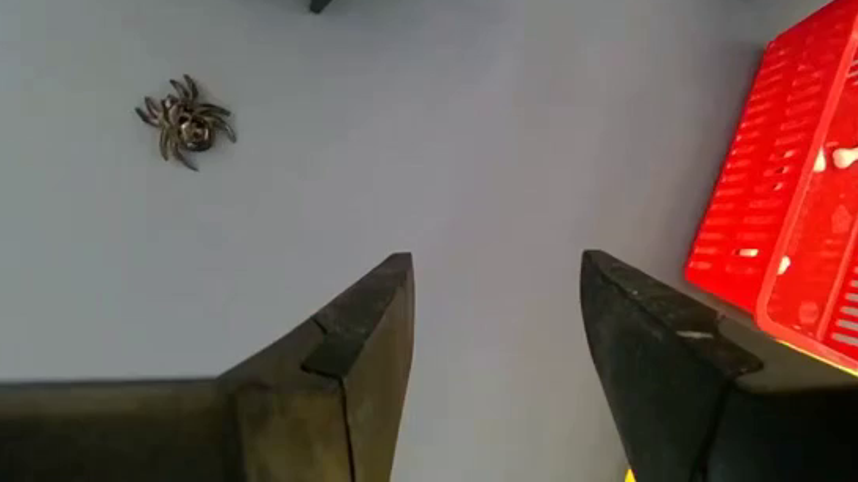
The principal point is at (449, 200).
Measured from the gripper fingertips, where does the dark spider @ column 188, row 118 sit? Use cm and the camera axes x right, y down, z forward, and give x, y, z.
(-10.5, -4.7, 7.5)

